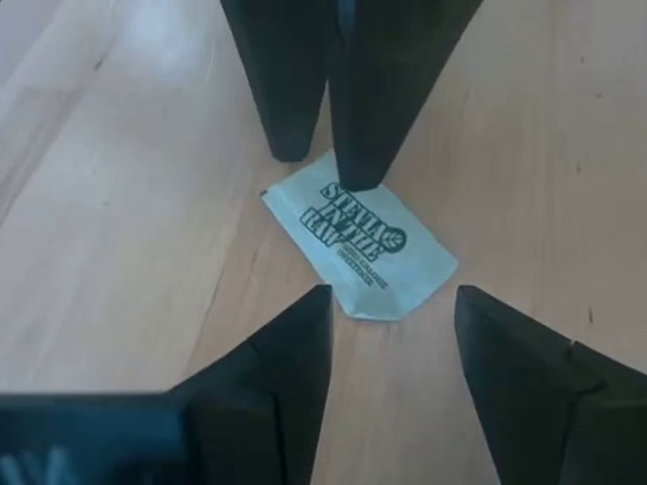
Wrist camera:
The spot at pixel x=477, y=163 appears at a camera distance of 5.3 inches.
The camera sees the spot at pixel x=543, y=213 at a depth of 4.8 inches.
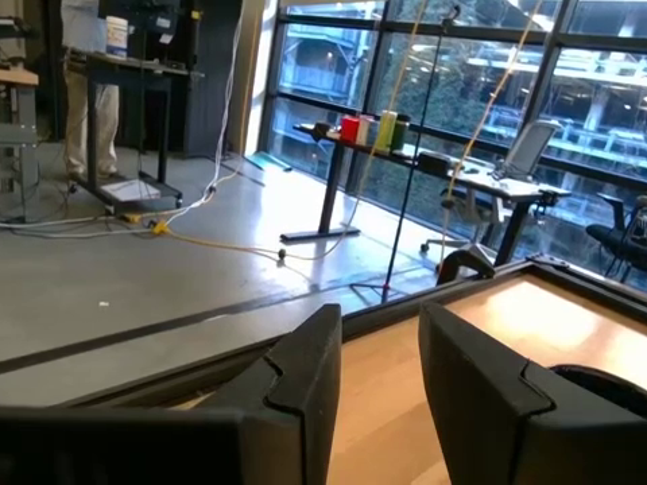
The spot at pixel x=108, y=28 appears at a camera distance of 97.9 inches.
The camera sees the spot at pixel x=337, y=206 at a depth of 146.4 inches.
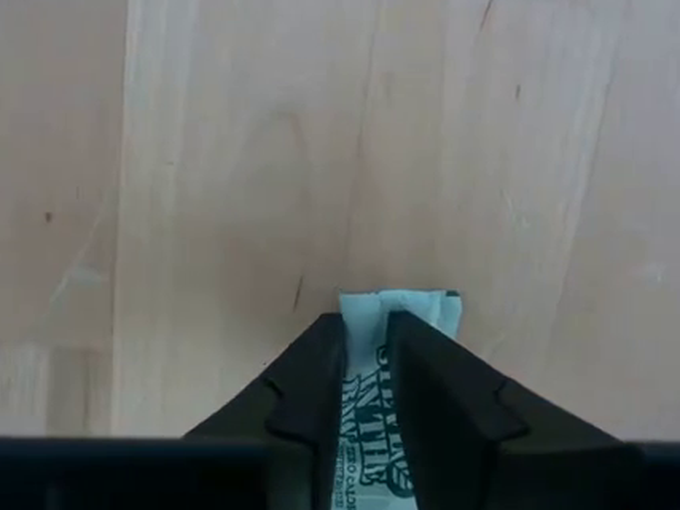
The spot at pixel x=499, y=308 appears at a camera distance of 4.0 inches.
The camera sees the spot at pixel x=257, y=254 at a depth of 3.8 inches.
